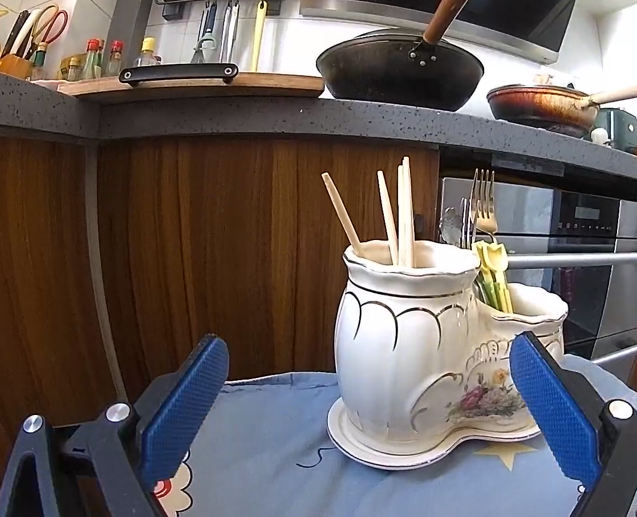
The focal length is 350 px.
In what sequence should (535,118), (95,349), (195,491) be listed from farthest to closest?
(535,118) > (95,349) > (195,491)

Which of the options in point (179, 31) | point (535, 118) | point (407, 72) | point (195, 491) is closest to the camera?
point (195, 491)

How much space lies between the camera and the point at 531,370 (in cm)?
8.7

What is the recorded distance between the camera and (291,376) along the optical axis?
12.54 inches

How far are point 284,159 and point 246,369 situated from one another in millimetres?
289

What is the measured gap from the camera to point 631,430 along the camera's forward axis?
4.7cm

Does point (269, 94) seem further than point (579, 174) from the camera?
No

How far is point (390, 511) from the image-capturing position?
6.83 inches

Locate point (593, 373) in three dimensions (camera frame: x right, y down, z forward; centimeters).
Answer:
(30.3, 13.7, 29.1)

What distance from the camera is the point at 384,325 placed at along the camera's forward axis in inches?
7.28

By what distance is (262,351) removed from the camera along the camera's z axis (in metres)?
0.470

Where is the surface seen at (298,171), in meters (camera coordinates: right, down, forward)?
(-0.026, -0.105, 0.420)

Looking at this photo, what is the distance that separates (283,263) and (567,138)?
0.454 m

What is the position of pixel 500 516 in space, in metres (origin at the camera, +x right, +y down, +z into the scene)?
(0.107, 0.166, 0.154)

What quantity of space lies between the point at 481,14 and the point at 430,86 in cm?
55.8

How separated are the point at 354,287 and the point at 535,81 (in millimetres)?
915

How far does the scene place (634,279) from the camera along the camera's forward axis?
509mm

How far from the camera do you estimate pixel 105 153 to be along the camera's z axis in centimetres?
39.2

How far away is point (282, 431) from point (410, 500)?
0.109 m

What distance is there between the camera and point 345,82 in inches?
24.42

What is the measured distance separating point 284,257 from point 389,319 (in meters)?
0.274

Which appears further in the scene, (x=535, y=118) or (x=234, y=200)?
(x=535, y=118)
